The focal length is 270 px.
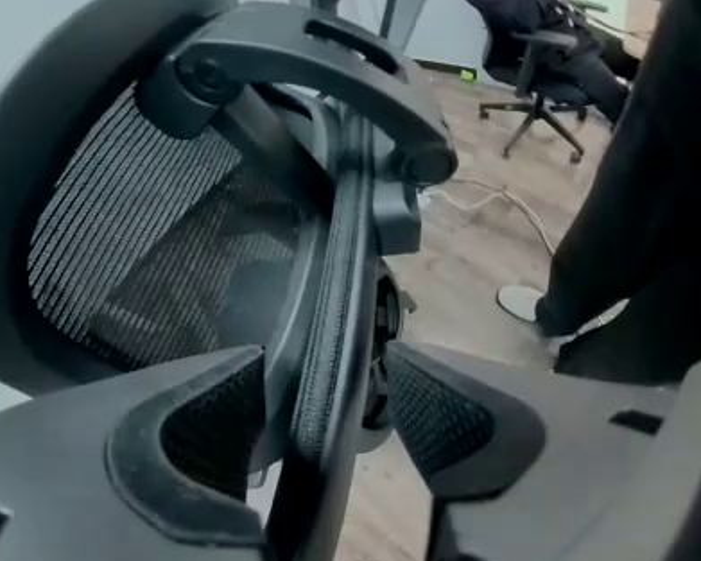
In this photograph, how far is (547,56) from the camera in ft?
2.349

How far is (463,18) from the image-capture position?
1.228m

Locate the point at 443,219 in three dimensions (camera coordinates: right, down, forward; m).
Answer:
(0.453, -0.283, 1.250)

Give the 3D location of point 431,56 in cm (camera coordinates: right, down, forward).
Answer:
(67.0, -169.1, 160.3)

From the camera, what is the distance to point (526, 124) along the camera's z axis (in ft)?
3.762

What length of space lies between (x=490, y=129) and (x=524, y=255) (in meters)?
0.825

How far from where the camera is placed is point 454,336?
3.513 feet

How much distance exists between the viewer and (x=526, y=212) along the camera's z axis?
44.92 inches

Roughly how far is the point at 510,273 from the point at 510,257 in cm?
7.5

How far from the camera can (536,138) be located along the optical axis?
125.1 cm

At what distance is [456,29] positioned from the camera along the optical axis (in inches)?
52.01

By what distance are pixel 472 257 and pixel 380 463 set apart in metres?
0.915

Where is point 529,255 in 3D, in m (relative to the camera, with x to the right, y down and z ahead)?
(0.785, -0.082, 1.080)

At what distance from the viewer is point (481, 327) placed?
3.451ft

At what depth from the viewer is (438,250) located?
47.54 inches

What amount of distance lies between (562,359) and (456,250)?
61.3 centimetres
